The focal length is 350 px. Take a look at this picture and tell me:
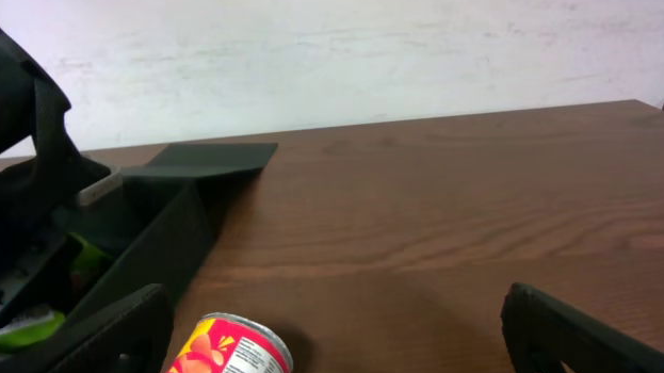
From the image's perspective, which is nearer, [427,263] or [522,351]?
[522,351]

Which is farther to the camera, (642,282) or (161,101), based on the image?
(161,101)

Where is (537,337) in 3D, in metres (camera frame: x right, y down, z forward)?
(0.047, 0.035, 0.079)

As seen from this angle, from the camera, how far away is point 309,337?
268 millimetres

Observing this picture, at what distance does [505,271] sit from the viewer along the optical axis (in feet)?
1.01

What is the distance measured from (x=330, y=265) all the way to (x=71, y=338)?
10.81 inches

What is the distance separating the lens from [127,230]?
0.38 m

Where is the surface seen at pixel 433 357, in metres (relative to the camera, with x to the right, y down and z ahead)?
(0.072, 0.122, 0.246)

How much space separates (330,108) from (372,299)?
38.9 centimetres

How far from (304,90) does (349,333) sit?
1.394ft

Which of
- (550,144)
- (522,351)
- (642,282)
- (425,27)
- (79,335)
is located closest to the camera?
(79,335)

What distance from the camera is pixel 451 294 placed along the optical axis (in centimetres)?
29.1

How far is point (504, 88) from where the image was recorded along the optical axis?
597 millimetres

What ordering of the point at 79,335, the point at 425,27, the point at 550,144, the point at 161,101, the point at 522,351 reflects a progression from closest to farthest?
1. the point at 79,335
2. the point at 522,351
3. the point at 550,144
4. the point at 425,27
5. the point at 161,101

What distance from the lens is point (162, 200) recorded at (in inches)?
13.68

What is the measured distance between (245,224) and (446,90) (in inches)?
16.25

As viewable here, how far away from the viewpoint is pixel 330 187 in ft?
1.46

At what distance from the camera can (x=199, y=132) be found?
0.62 meters

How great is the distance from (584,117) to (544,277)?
40.1 cm

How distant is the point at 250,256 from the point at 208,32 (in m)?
0.38

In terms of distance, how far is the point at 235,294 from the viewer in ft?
1.02

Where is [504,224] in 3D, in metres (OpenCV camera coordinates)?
(0.180, 0.039, 0.359)

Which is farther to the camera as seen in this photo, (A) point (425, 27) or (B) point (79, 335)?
(A) point (425, 27)
